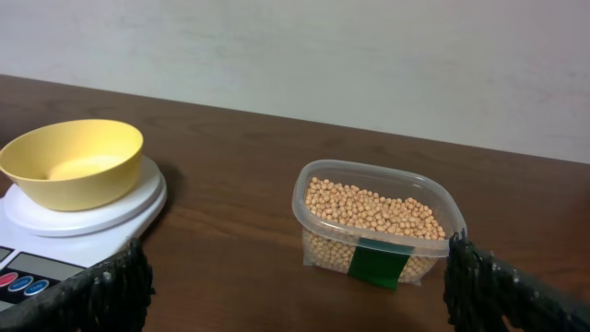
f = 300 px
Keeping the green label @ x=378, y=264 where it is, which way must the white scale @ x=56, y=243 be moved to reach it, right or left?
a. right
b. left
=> a.
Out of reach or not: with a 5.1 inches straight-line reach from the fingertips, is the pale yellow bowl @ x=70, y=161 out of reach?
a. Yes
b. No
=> a.
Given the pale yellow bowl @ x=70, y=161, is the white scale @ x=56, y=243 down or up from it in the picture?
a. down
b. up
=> a.
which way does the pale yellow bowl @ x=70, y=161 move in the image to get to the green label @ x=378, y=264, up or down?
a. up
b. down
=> b.
